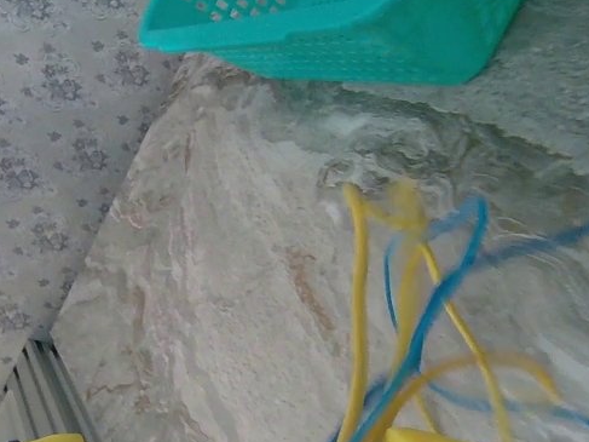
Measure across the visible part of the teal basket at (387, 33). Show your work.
Actual span ≈ 23.2 cm
Opposite edges: (140, 34), (502, 34)
Span in the image = 502 - 140 = 362 px
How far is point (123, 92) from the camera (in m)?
0.581
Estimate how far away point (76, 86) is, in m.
0.550
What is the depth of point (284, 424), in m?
0.273
